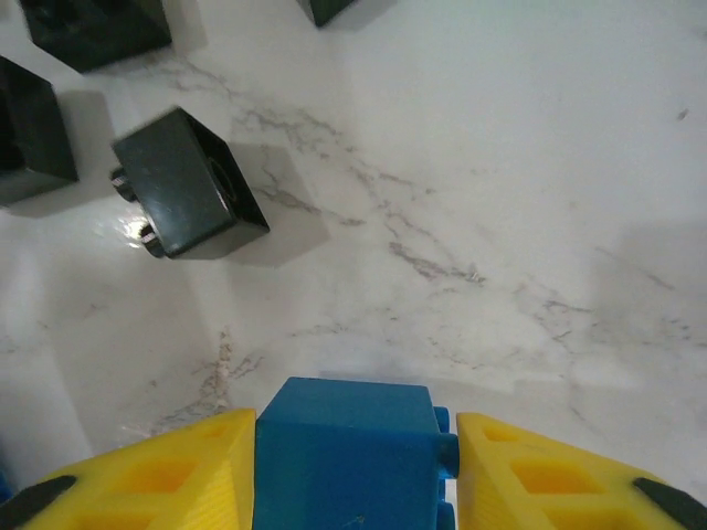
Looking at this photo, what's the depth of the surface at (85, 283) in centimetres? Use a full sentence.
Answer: The camera sees the surface at (85, 283) at a depth of 13.5 centimeters.
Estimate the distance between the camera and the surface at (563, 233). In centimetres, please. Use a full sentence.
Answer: Measured from the camera, the surface at (563, 233) is 12.6 centimeters away.
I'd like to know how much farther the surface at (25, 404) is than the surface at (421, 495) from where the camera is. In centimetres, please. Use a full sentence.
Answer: The surface at (25, 404) sits deeper in the scene than the surface at (421, 495), by 5.1 centimeters.
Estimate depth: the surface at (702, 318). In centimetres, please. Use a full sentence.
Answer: The estimated depth of the surface at (702, 318) from the camera is 12.4 centimeters.
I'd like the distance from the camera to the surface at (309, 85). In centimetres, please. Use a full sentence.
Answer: The image puts the surface at (309, 85) at a depth of 13.0 centimeters.
